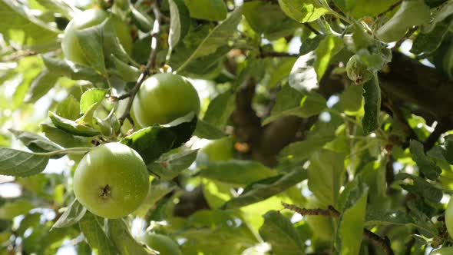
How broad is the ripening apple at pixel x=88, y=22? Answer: Roughly 6.0 cm
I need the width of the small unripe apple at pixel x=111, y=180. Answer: Roughly 5.5 cm
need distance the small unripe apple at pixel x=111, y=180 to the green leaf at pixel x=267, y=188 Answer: Roughly 18.8 cm
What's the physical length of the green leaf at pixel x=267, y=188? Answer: Roughly 8.2 cm
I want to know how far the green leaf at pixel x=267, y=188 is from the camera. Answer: Roughly 74.3 cm
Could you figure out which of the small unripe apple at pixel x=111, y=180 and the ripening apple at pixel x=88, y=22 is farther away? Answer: The ripening apple
